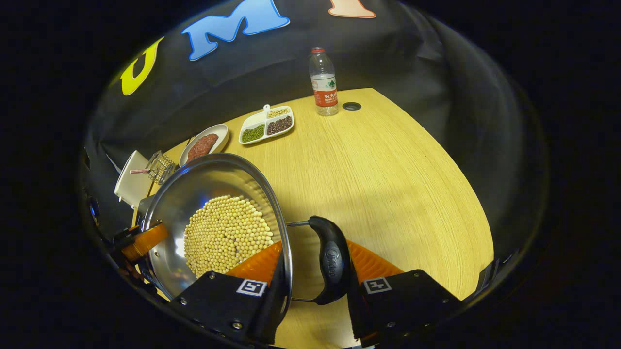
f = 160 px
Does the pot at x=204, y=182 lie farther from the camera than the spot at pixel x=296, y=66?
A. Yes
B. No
B.
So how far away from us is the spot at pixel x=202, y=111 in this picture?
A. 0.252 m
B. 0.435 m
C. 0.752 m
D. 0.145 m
B.
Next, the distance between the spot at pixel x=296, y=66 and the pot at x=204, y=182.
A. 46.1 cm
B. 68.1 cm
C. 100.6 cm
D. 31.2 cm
A.
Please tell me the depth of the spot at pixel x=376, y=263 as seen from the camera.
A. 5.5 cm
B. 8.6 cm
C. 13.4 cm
B.
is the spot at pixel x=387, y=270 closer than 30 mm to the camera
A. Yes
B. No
B.
